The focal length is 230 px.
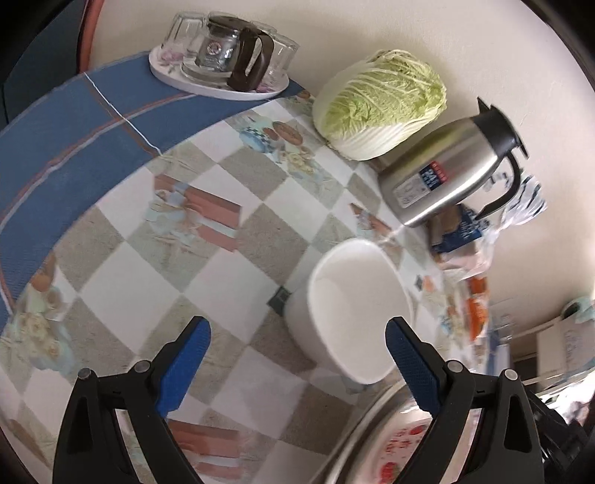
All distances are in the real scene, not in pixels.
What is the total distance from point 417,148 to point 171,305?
392 millimetres

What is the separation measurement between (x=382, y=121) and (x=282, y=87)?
0.671 ft

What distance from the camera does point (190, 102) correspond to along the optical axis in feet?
0.748

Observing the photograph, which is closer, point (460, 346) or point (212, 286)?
point (212, 286)

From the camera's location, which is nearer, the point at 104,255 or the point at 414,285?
the point at 104,255

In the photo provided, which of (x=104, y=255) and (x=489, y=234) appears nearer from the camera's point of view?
(x=104, y=255)

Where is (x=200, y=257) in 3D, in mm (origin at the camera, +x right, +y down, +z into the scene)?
(-79, 2, 176)

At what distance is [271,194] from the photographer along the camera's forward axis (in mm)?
239

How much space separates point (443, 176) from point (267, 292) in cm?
30.5

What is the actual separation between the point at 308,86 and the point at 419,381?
0.517m

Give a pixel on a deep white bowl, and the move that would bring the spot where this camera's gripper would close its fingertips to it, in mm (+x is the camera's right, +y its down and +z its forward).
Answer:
[353, 309], offset (62, 23, 106)

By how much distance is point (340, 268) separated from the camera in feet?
0.711

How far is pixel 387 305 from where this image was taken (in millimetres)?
205

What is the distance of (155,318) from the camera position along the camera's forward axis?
0.140 m

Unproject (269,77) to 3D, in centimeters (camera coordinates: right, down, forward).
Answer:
(-5.1, -32.9, 32.5)

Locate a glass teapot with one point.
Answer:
(223,63)

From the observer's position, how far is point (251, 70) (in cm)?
23.9

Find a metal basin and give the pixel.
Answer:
(357,428)

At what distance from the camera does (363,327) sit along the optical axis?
22.4cm

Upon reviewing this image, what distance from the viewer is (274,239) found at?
0.220 m
